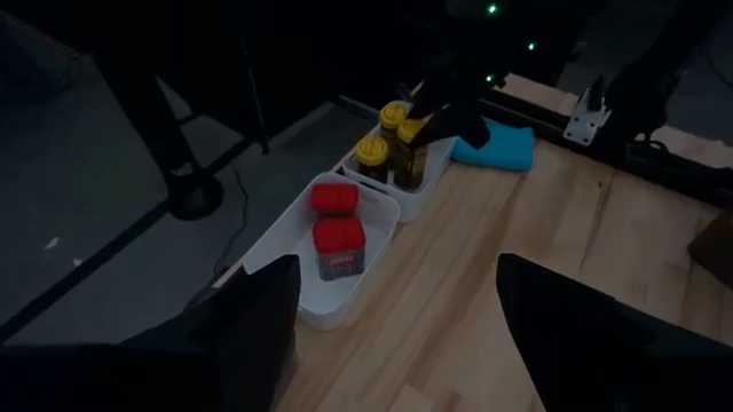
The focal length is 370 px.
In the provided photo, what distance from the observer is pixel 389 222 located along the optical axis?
551mm

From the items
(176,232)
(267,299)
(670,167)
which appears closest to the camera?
(267,299)

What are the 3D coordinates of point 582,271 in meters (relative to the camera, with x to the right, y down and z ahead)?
(0.322, 0.095, 0.555)

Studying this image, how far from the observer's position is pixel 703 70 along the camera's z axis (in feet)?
7.903

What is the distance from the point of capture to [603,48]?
99.79 inches

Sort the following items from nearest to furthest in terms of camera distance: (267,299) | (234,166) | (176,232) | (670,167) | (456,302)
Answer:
(267,299) → (456,302) → (670,167) → (176,232) → (234,166)

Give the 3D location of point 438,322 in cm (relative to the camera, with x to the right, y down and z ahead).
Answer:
(9.4, 15.3, 50.2)

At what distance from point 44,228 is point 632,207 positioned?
205.6 centimetres

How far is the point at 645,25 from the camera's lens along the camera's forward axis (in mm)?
2749

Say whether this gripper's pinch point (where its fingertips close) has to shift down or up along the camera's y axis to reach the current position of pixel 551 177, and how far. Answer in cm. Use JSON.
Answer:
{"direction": "up", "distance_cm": 7.6}

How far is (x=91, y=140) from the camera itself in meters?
1.902

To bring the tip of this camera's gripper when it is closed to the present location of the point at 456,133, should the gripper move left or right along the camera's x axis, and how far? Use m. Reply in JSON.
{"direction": "right", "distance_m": 0.097}

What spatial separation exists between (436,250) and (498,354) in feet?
0.554

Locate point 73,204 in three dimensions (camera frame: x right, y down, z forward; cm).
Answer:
(-131.7, -2.2, 163.7)

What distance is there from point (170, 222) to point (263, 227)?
406 mm

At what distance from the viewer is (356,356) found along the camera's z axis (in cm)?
47.3

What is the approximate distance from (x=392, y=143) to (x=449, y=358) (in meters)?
0.321

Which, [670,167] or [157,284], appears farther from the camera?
[157,284]

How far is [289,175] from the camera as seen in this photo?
1763mm

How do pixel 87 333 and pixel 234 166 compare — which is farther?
pixel 234 166

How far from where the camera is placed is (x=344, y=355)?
1.554 ft

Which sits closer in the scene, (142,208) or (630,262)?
(630,262)

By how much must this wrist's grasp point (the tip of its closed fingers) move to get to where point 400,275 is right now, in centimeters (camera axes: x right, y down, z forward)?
(3.6, 7.8, 43.5)

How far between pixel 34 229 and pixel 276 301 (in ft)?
6.645

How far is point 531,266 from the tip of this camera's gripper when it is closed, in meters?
0.035

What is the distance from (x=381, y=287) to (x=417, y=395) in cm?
14.7

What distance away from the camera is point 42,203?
1.642 metres
